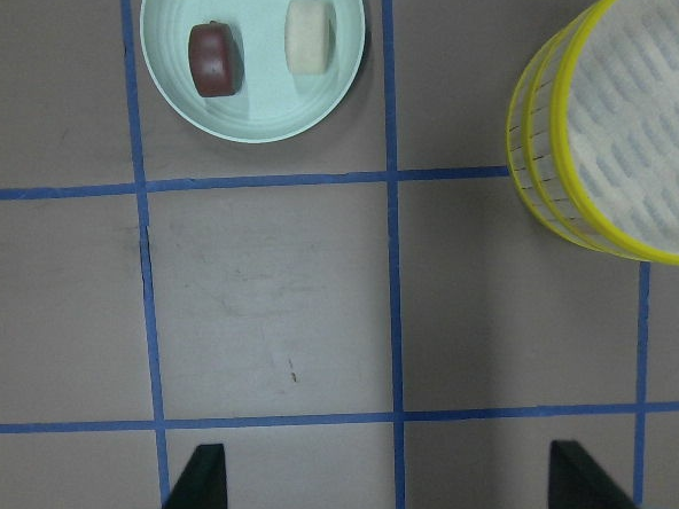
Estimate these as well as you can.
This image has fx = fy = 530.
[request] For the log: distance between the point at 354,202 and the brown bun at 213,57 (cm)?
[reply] 17.8 centimetres
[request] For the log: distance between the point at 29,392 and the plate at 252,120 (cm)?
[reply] 35.3 centimetres
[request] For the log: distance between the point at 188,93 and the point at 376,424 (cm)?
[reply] 36.7 centimetres
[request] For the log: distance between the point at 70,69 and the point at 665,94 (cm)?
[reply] 51.5 centimetres
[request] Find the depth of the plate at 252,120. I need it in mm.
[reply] 498 millimetres
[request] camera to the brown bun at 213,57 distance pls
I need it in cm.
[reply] 46.1 centimetres
